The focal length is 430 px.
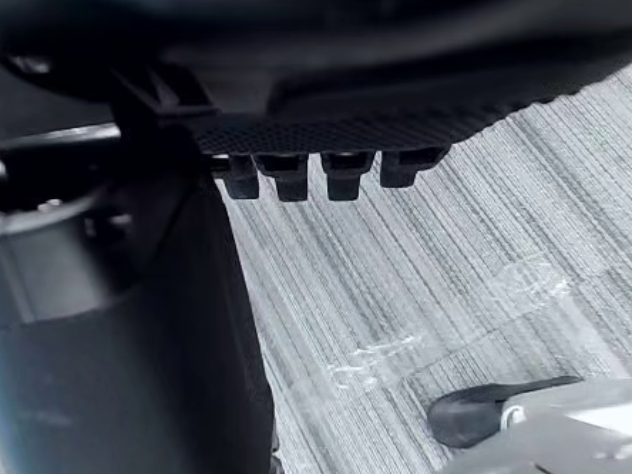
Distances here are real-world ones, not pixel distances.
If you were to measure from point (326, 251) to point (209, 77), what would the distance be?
583mm

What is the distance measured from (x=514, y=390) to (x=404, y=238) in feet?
0.757

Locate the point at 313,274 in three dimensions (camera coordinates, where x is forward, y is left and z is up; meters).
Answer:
(0.629, 0.003, -0.055)

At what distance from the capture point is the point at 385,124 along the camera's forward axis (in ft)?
0.218

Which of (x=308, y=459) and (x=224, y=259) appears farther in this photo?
(x=308, y=459)

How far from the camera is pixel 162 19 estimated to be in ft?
0.141

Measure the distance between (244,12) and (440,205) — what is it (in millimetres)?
588

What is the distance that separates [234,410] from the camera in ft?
0.200

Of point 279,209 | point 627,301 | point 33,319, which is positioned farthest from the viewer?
point 279,209

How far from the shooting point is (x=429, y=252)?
1.948ft

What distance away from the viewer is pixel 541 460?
0.204 m

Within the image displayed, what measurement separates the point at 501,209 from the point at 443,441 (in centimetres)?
30.7

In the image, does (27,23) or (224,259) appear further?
(224,259)

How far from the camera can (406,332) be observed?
579 millimetres

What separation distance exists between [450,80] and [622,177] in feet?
2.038

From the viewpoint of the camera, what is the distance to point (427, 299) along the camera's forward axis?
58.1 centimetres

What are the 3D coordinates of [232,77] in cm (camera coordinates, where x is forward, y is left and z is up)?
(5.1, 1.0, 1.9)

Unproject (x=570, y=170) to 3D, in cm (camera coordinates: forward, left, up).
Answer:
(56.9, -32.8, 8.6)

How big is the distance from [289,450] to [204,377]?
60.1 cm

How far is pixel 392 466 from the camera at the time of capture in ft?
1.804

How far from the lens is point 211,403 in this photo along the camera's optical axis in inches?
2.16

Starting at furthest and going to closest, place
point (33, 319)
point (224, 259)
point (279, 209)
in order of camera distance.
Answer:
point (279, 209), point (224, 259), point (33, 319)

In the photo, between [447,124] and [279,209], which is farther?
[279,209]
